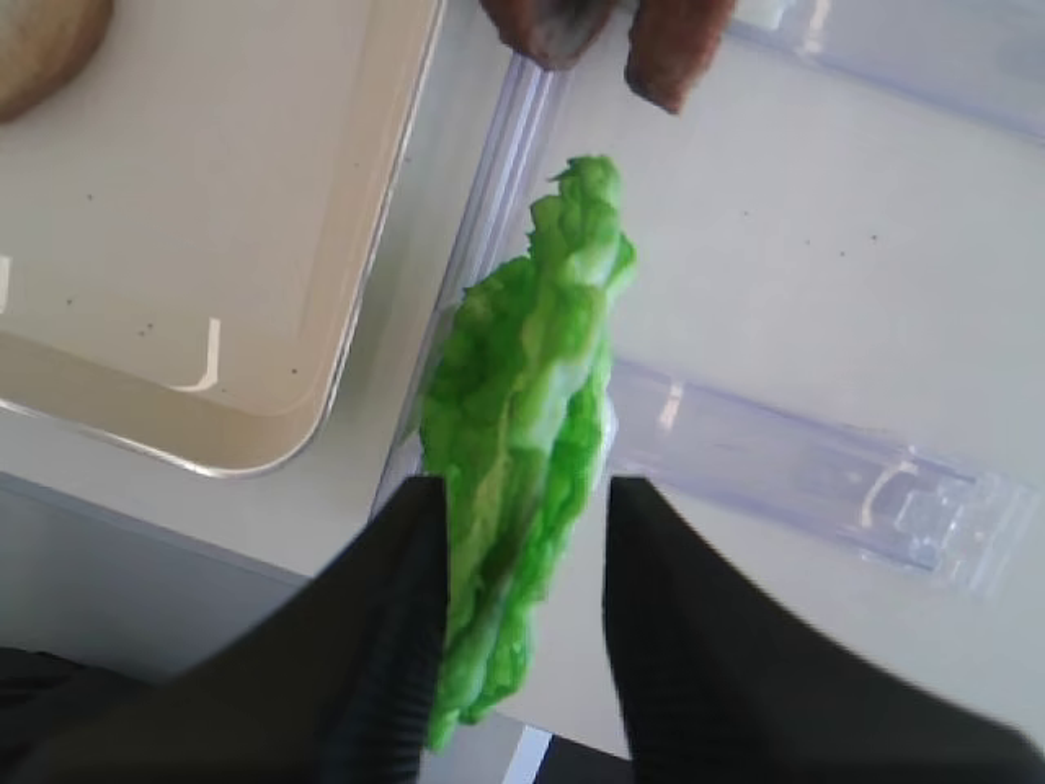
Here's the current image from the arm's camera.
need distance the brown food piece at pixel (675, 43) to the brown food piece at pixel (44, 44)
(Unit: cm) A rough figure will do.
17 centimeters
